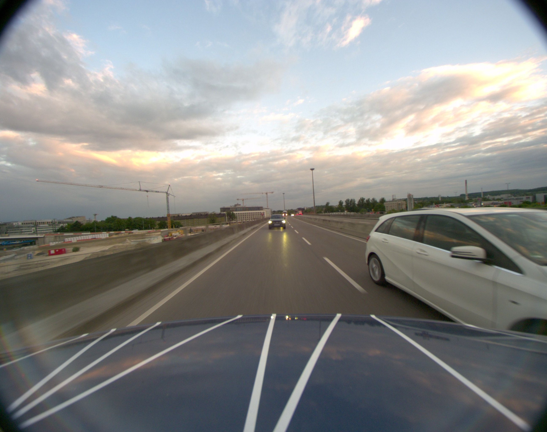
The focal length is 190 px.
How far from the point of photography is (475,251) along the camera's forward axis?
313cm

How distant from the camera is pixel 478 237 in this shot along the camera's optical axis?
10.7ft

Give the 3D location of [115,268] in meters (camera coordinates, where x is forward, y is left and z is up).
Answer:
(4.02, 3.32, -1.06)

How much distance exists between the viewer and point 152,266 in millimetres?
5090

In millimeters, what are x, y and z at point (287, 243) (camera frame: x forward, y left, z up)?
(11237, -781, -1470)

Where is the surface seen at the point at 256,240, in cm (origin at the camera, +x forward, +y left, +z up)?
(1269, 119, -149)

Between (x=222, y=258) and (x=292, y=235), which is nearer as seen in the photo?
(x=222, y=258)

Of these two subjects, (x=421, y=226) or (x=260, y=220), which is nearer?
(x=421, y=226)

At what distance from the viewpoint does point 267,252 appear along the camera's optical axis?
8.60m

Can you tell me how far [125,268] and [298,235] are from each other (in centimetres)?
1172

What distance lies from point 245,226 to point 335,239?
10.1m

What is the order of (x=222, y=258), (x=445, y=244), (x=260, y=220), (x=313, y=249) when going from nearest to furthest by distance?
(x=445, y=244) < (x=222, y=258) < (x=313, y=249) < (x=260, y=220)

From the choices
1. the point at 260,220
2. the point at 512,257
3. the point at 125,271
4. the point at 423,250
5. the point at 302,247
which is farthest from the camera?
the point at 260,220

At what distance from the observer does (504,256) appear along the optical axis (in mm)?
2705

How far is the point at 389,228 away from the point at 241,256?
5.75 m

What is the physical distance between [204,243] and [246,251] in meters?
1.96

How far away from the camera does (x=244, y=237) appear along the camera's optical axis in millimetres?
14602

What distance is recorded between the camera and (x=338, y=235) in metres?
14.1

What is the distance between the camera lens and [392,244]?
3471mm

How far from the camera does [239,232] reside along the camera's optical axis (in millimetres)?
16080

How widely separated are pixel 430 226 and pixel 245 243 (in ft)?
30.7

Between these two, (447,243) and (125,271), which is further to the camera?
(125,271)

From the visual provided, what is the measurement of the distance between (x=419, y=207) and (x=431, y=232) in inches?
2912
